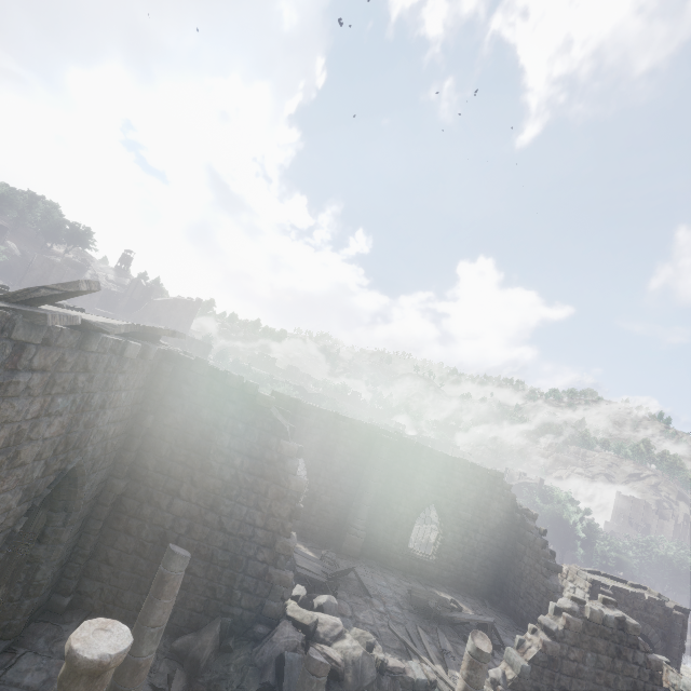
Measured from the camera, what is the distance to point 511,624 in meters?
17.6

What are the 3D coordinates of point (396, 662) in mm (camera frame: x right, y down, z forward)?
(1512, 9344, 10188)

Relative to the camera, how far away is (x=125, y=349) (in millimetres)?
7566

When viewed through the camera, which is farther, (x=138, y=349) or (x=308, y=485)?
(x=308, y=485)

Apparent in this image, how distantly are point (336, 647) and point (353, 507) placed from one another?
9.59 metres

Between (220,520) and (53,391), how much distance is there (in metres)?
5.77

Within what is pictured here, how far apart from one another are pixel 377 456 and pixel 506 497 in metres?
8.59

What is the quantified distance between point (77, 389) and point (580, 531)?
68.7 m

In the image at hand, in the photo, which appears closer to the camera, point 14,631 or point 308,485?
point 14,631

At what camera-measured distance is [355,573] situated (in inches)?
616

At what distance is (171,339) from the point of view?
41.7m

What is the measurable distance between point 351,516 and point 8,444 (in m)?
16.9

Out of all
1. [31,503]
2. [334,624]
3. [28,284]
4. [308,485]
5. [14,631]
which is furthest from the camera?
[28,284]

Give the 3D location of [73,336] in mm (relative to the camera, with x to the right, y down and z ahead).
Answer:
(-4633, -157, 5895)

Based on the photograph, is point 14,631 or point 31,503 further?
point 14,631

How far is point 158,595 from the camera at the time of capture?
21.8 ft

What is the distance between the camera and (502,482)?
21.0 metres

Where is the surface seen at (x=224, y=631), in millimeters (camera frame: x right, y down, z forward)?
(-3238, 7613, 9211)

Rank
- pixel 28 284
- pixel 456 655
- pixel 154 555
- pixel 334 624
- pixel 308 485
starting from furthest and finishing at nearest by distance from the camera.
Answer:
pixel 28 284, pixel 308 485, pixel 456 655, pixel 334 624, pixel 154 555

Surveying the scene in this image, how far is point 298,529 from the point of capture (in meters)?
19.0

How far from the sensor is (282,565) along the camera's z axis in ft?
32.1

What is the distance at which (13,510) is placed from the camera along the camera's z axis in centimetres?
602

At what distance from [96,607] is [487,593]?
1981 centimetres
